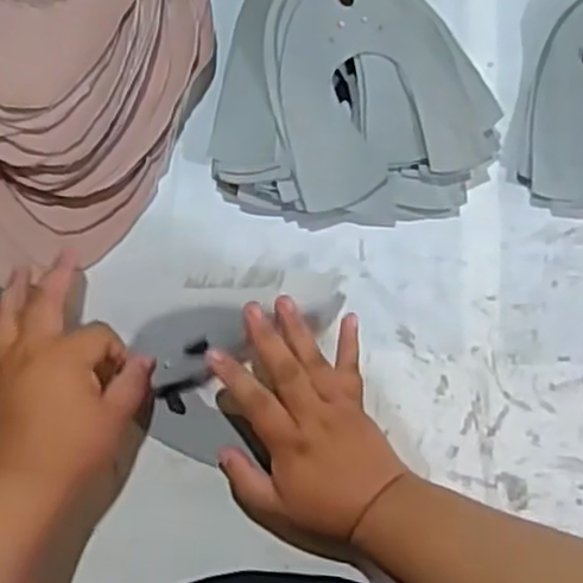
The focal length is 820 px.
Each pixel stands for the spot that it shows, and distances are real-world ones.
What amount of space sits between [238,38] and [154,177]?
12.4 cm

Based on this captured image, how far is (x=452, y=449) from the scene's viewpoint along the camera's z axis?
609 millimetres

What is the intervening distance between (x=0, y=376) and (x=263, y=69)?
28.4cm

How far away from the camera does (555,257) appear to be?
24.83 inches

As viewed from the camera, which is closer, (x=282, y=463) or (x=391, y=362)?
(x=282, y=463)

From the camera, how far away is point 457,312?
624 millimetres

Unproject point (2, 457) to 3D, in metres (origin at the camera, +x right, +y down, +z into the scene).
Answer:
(-0.174, 0.099, 0.500)

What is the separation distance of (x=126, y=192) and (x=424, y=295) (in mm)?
237

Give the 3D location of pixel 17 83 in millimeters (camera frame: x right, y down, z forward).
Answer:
(-199, -150, 570)

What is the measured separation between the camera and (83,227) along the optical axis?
0.61 m

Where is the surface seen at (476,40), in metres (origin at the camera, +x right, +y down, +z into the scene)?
(0.150, -0.203, 0.653)

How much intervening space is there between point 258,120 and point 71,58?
0.475 ft

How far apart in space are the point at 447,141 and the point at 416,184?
0.04 m

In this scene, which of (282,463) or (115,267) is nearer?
(282,463)

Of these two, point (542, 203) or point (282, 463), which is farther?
point (542, 203)

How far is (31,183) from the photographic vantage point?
0.59 meters

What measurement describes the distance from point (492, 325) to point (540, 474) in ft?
0.35

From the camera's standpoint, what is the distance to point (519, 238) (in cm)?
63.2

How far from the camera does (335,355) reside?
58.6cm

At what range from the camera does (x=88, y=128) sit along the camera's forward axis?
1.919 ft

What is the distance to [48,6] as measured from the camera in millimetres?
599
